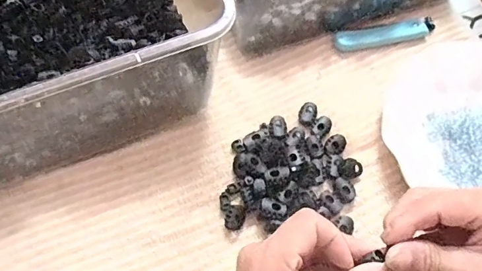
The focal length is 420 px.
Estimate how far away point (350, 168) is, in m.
0.374
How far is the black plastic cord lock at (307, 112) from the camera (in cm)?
40.6
